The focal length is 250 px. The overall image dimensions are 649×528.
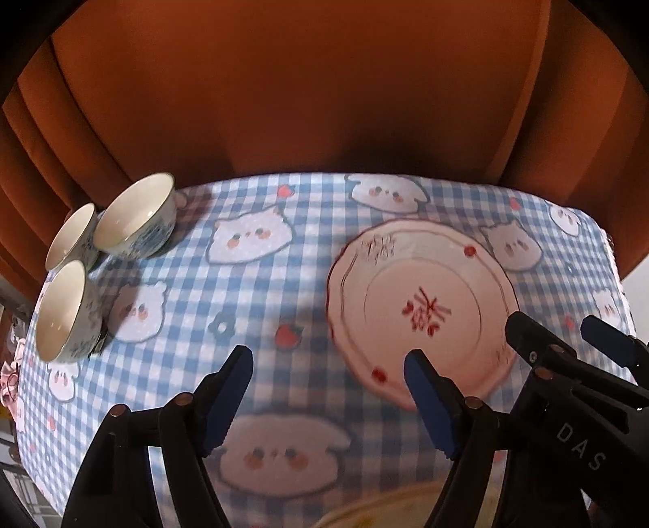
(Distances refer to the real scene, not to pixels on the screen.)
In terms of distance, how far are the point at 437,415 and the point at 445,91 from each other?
1.024 ft

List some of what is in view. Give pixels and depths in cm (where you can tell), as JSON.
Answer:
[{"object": "red flower motif", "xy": [421, 309], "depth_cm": 21.5}, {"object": "orange curtain", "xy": [325, 102], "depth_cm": 23.6}, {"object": "yellow-flowered plates", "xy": [406, 516]}]

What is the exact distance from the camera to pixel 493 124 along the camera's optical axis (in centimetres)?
21.5

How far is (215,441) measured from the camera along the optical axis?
66 millimetres

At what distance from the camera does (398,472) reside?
150mm

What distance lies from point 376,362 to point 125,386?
255 millimetres

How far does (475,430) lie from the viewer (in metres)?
0.057

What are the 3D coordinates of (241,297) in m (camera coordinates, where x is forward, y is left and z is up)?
(0.235, 0.083, -0.013)

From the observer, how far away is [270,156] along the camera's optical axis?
0.306 meters

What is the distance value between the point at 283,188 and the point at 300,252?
0.112m

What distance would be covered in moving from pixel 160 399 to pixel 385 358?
8.30 inches

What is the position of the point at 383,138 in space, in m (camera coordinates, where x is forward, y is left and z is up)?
(0.277, -0.073, 0.186)

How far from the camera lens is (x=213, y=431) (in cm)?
6.7

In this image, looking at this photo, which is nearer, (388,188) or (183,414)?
(183,414)

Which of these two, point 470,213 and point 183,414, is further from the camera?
point 470,213

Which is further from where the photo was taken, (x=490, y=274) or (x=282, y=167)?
(x=282, y=167)

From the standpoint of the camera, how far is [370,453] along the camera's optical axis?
0.161m

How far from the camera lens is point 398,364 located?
0.187 m
